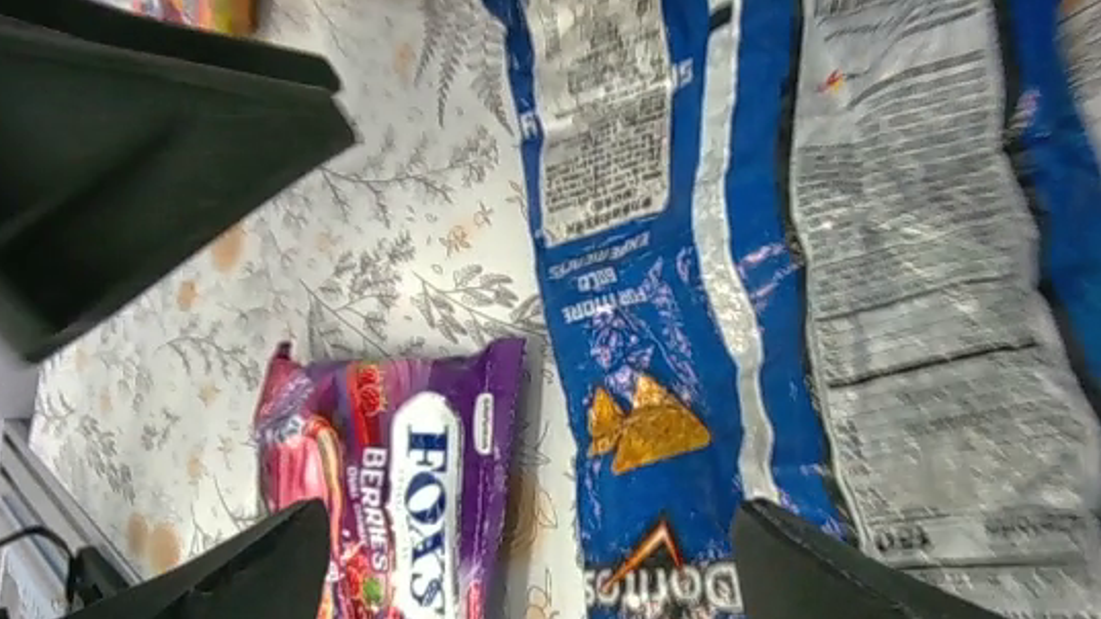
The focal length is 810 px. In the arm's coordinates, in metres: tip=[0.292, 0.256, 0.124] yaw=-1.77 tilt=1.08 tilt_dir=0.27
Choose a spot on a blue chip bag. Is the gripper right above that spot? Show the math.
Blue chip bag: at (646, 80)
Going straight down, the gripper lands at: (763, 493)
Error right in the image: about -0.037 m
Error up in the image: about 0.129 m
Image right, in the arm's axes = (cos(yaw), sin(yaw)) = (cos(-1.77), sin(-1.77)) = (-0.198, -0.980)
Image up, in the arm's axes = (-sin(yaw), cos(yaw)) = (0.980, -0.198)
Move = error right * image right + error up * image up = -0.037 * (-0.198, -0.980) + 0.129 * (0.980, -0.198) = (0.134, 0.011) m
Goal = tip + move = (0.292, 0.256) + (0.134, 0.011) = (0.426, 0.267) m
Distance to move = sqrt(0.134^2 + 0.011^2) = 0.134 m
Lined up (within 0.02 m)? 0.134 >= 0.02, so no
